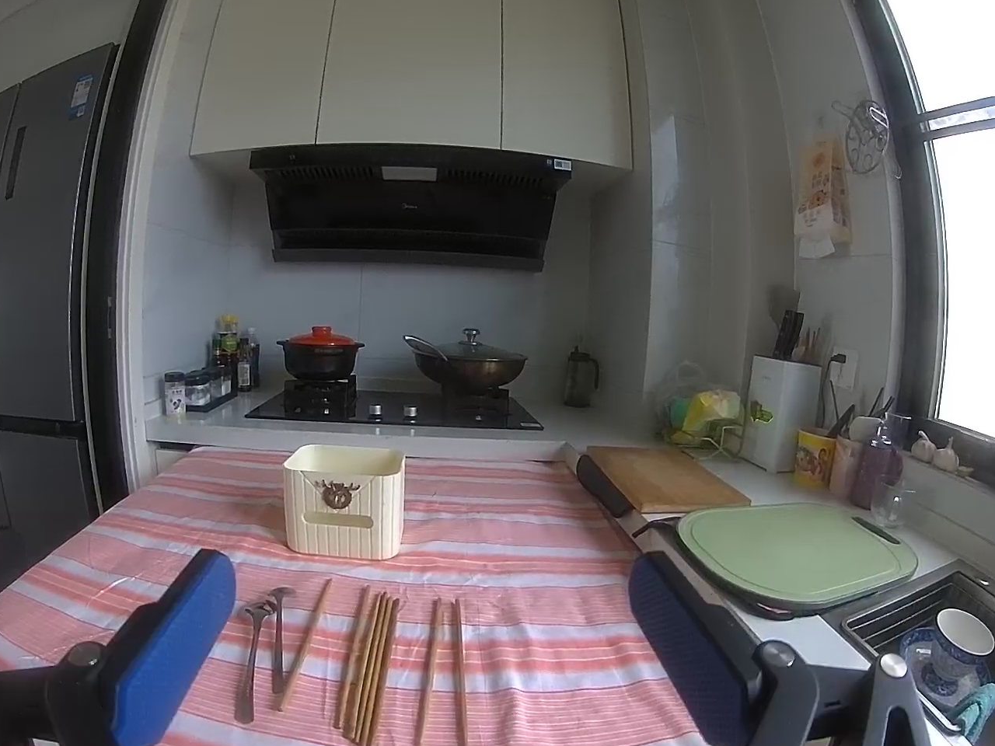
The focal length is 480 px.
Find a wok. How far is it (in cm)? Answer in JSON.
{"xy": [467, 361], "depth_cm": 121.7}
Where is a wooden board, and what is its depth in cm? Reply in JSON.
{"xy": [663, 477], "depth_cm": 77.3}
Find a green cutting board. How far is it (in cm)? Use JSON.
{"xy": [800, 553], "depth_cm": 48.0}
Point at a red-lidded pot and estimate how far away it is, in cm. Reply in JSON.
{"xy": [320, 353], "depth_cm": 126.9}
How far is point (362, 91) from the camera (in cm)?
108.6
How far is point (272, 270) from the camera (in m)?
1.55
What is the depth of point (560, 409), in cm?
145.6
